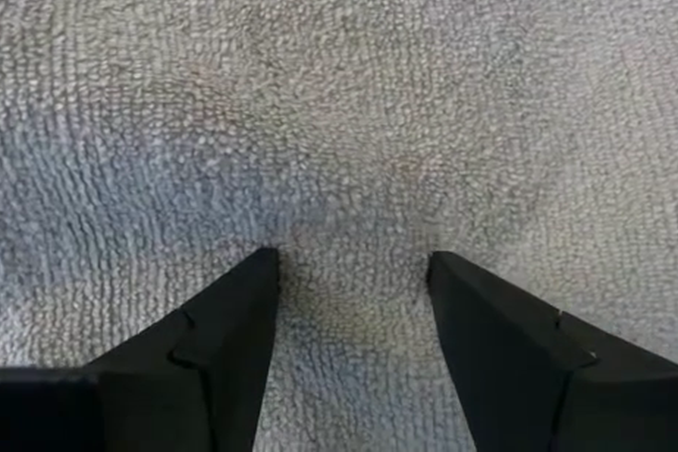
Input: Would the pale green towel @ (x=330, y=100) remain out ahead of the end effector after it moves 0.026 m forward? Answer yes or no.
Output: no
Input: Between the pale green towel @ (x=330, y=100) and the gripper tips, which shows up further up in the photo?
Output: the pale green towel @ (x=330, y=100)
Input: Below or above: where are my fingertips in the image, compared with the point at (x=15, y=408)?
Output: above
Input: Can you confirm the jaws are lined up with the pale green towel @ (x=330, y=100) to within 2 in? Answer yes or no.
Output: yes
